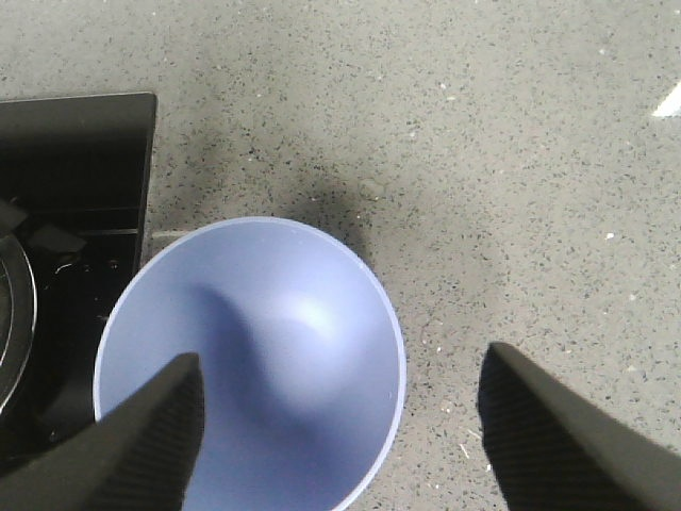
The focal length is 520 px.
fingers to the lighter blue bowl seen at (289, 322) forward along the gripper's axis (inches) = 7.1
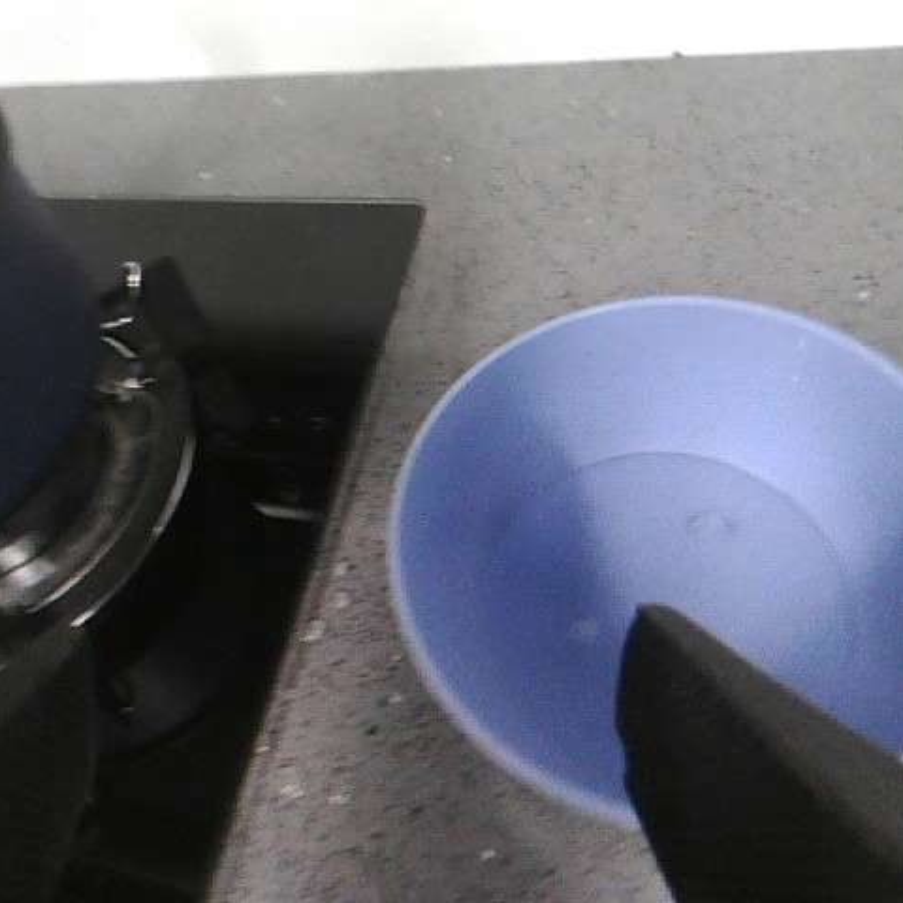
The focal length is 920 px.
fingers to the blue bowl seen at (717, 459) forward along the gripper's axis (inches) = 6.9
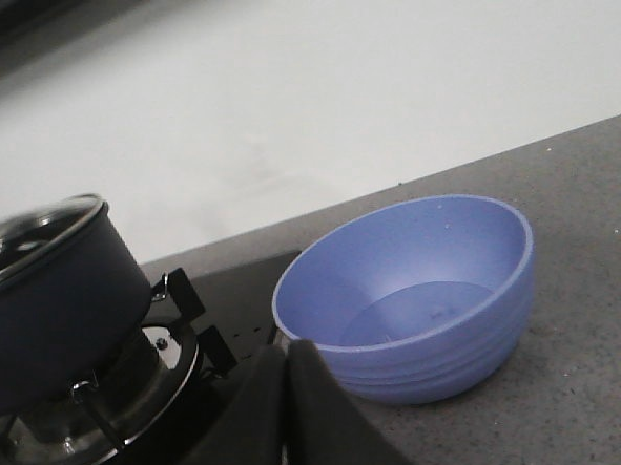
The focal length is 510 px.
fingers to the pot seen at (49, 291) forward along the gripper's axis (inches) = 7.6
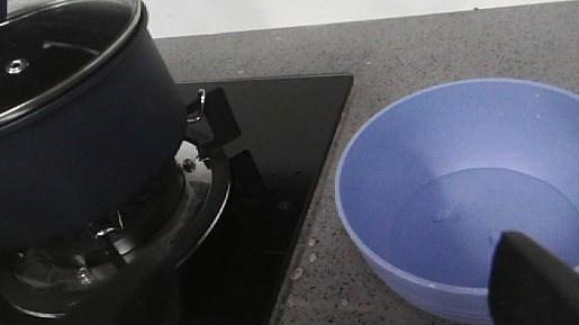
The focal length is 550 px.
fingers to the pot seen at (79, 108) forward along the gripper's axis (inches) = 7.0
